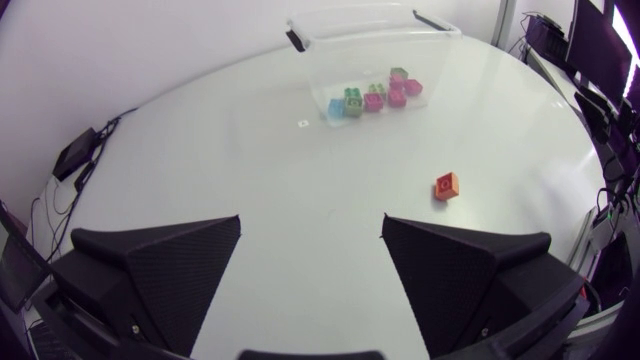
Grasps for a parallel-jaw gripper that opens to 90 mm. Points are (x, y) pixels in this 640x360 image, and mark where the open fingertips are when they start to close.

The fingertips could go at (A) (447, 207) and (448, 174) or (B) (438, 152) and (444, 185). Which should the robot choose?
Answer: A

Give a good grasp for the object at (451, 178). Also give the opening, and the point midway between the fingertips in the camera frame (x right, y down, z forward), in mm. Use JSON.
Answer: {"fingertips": [[429, 186], [459, 192]], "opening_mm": 54, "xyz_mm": [202, 40, 297]}

